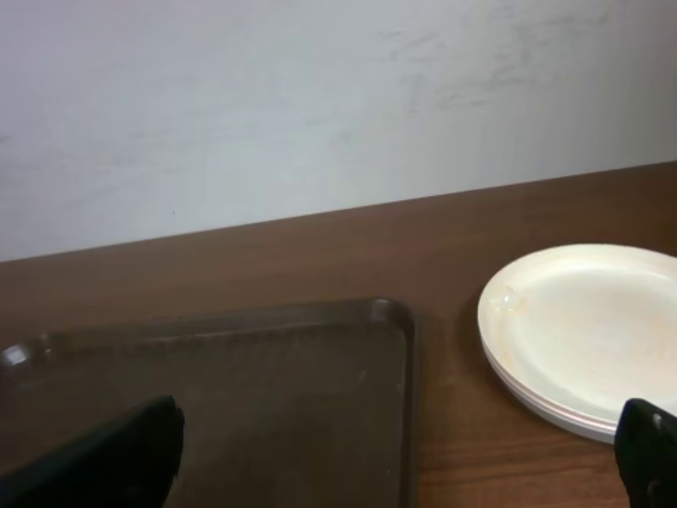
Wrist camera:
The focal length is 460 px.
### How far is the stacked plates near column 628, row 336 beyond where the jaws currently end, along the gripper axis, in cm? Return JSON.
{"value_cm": 20.2}

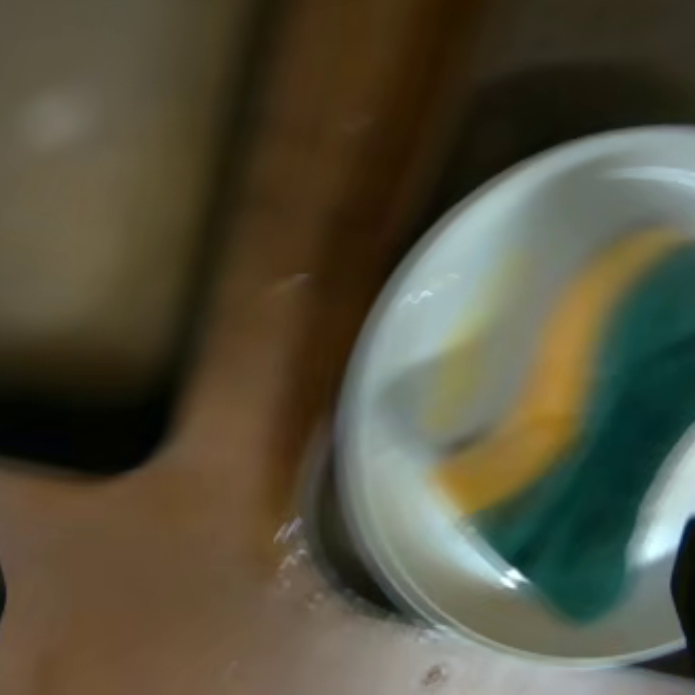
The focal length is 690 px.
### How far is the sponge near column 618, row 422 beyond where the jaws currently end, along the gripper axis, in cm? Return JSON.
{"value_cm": 10.1}

